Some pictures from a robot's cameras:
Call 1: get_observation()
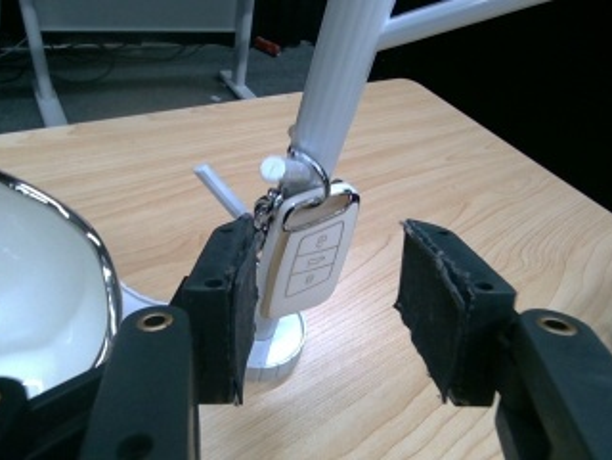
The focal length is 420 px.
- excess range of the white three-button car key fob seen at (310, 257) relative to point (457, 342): 96 mm
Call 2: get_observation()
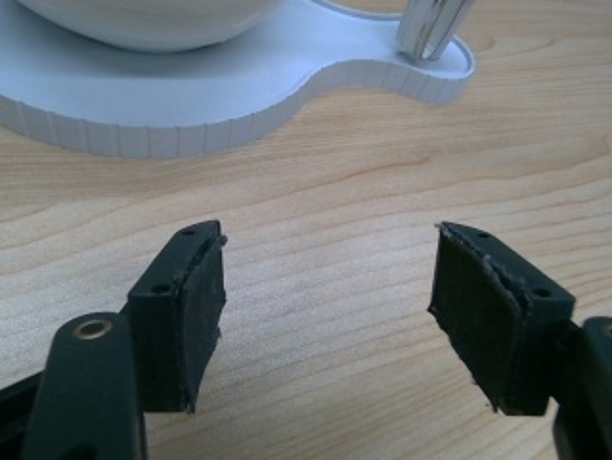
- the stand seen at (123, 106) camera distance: 144 mm
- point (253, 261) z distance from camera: 139 mm
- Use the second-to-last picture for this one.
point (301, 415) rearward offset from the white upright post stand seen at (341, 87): 98 mm
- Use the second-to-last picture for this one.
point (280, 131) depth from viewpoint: 436 mm
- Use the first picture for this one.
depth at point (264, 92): 1864 mm
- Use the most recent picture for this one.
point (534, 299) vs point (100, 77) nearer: Point (534, 299)
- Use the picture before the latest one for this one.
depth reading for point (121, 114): 1479 mm
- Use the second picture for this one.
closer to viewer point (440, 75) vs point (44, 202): Point (44, 202)
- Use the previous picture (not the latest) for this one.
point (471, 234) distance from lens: 386 mm
